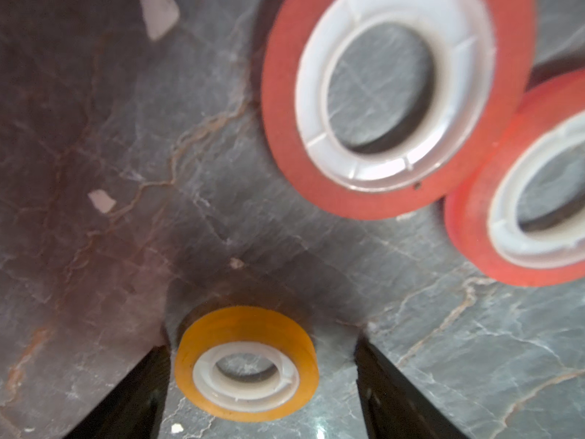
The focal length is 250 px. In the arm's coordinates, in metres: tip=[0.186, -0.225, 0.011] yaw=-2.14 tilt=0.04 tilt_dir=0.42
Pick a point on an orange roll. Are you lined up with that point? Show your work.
Orange roll: at (244, 334)
Spot straight below the gripper: (263, 351)
Gap right in the picture ≈ -0.005 m
Gap up in the picture ≈ 0.018 m
Picture right, in the arm's axes = (cos(yaw), sin(yaw)) = (cos(-2.14), sin(-2.14)) = (-0.539, -0.842)
Picture up, in the arm's axes = (-sin(yaw), cos(yaw)) = (0.842, -0.539)
Move = gap right * picture right + gap up * picture up = -0.005 * (-0.539, -0.842) + 0.018 * (0.842, -0.539) = (0.018, -0.005) m
New position = tip + move = (0.186, -0.225) + (0.018, -0.005) = (0.204, -0.230) m
Distance to move = sqrt(0.018^2 + (-0.005)^2) = 0.019 m
Lined up (within 0.02 m)? 0.019 < 0.02, so yes
